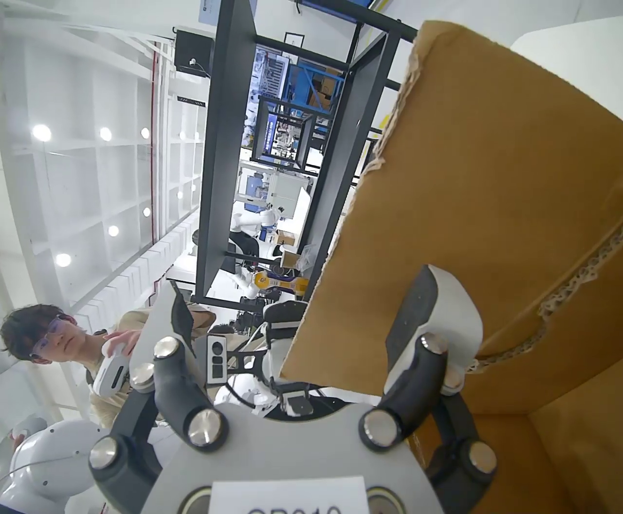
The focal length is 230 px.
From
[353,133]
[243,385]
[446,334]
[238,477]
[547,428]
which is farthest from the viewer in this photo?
[353,133]

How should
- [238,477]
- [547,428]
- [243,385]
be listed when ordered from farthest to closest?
[243,385]
[547,428]
[238,477]

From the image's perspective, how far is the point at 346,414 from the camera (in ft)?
0.223

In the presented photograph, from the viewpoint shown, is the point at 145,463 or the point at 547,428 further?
the point at 547,428

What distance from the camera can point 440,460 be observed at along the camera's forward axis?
72 millimetres

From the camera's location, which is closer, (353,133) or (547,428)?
(547,428)

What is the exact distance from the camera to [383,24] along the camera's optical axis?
17.28 inches

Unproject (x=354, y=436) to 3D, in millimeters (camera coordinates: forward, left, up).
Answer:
(63, -13, -47)

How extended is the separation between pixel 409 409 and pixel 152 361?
0.277 feet

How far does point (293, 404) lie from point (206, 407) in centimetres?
26.3

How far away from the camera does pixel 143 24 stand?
2.593m

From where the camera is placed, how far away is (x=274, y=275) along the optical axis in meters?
0.778

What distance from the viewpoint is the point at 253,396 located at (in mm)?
417

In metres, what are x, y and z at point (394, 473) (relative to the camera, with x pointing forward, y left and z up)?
(0.057, -0.022, -0.052)

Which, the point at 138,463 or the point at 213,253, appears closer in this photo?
the point at 138,463

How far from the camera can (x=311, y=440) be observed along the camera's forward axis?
0.062 metres

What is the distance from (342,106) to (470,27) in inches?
50.14

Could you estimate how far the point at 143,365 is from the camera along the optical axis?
0.266 feet

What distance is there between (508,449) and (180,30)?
4105 millimetres

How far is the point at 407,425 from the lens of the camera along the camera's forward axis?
0.218 feet

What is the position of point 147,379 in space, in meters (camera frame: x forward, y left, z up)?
(0.077, 0.051, -0.039)

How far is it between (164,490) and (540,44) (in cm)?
55.1

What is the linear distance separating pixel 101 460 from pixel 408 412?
0.086 metres
